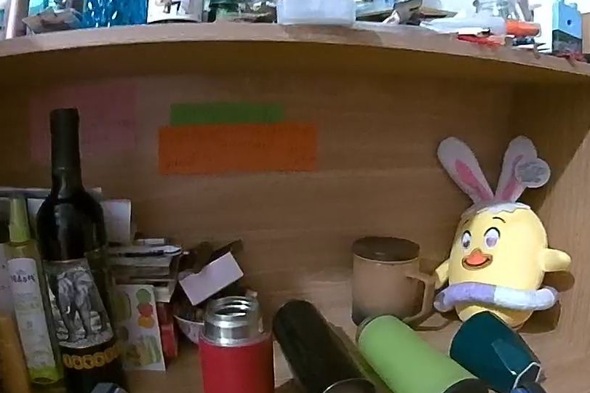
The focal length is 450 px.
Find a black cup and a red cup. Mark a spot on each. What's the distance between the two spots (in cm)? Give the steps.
Black cup: at (323, 375), depth ≈ 39.5 cm
Red cup: at (238, 380), depth ≈ 34.7 cm
Offset in the image plane ≈ 6.9 cm
Depth offset = 39.5 − 34.7 = 4.8 cm
Straight-line distance = √(offset in the image plane² + depth offset²) = √(6.9² + 4.8²) = 8.4 cm
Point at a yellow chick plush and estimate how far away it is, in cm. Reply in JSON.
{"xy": [502, 264], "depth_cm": 54.8}
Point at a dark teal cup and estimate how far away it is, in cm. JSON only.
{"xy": [494, 354], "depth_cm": 43.9}
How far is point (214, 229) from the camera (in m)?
0.586
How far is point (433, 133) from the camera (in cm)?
62.7
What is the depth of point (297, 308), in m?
0.527
